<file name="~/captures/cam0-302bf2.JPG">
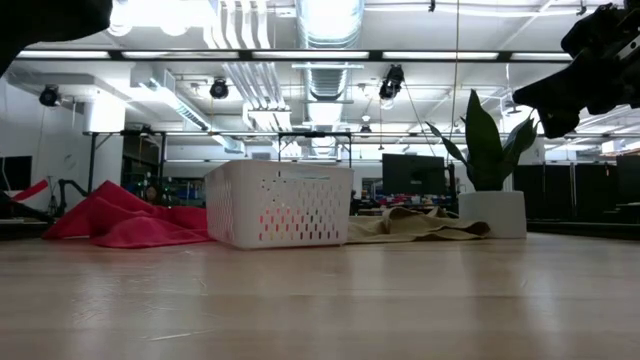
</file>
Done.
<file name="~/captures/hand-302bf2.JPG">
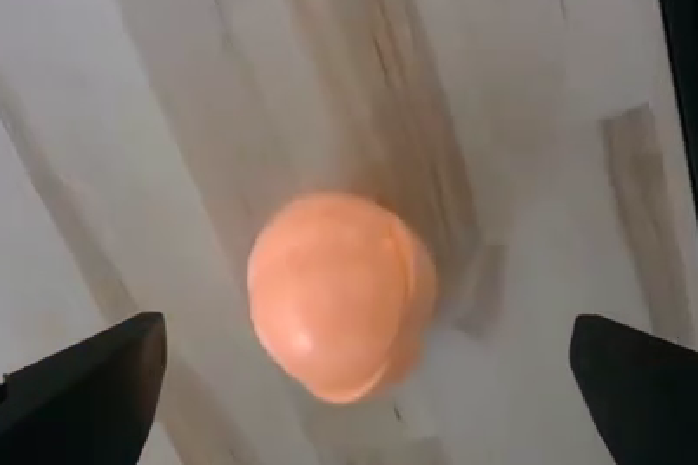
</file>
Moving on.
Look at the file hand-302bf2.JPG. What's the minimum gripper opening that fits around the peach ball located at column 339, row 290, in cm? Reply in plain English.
Width-wise, the peach ball located at column 339, row 290 comes in at 5.9 cm.
